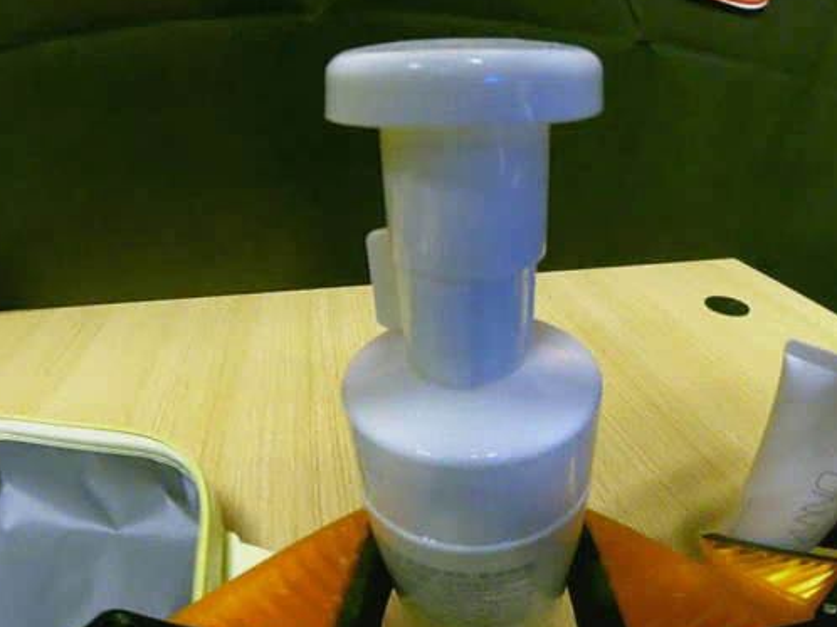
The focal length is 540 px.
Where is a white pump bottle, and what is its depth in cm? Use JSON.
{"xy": [473, 385], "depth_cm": 8.9}
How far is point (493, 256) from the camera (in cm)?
7.7
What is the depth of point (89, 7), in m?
0.327
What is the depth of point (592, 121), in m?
0.555
